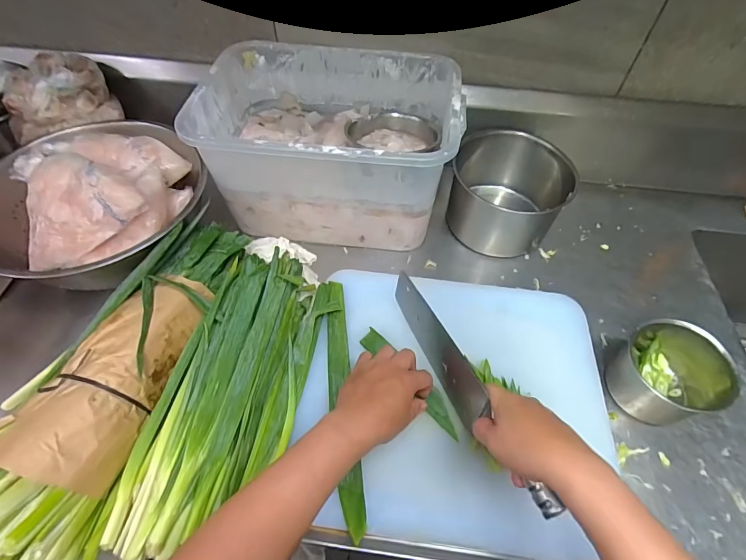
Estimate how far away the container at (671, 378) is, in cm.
51.4
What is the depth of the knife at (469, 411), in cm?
47.4
